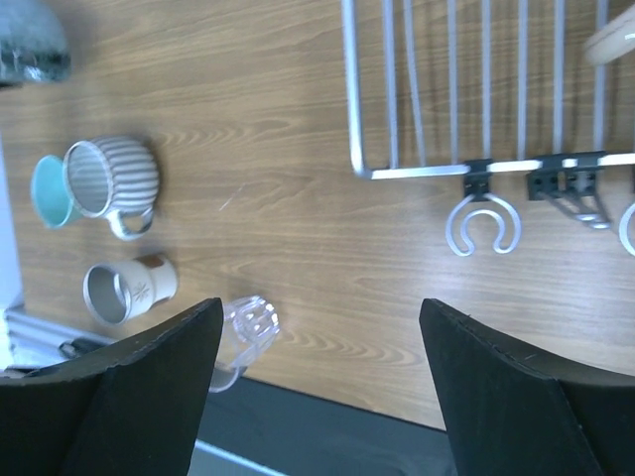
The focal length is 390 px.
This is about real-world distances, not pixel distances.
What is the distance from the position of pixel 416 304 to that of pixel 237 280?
21.6 cm

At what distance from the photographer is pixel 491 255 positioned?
0.344 m

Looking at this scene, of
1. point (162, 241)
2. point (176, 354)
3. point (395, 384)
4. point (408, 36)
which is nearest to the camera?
point (176, 354)

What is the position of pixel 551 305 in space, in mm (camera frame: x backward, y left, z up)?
(-331, -204, -50)

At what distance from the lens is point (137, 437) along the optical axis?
0.282 feet

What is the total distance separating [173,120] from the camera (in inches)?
18.60

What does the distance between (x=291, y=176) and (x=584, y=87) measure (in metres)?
0.267

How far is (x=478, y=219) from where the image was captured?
34.3 cm

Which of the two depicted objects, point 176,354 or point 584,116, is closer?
point 176,354

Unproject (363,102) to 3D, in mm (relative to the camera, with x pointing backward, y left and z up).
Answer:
(-367, -46, 138)

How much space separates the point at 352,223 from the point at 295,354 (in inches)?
6.87

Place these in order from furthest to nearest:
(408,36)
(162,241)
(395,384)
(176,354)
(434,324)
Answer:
(162,241), (395,384), (408,36), (434,324), (176,354)

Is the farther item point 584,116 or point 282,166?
point 282,166

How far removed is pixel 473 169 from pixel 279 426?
385 millimetres

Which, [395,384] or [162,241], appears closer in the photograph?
[395,384]

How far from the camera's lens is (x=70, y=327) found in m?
0.652

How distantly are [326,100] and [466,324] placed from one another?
1.062 ft

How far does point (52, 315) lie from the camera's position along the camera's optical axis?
0.672 metres

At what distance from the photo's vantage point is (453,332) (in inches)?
4.36

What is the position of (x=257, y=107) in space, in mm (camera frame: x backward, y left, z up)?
(-418, 62, 151)

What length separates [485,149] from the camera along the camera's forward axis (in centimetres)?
32.2

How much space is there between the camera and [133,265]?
47.5cm

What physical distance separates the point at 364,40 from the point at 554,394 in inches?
14.30
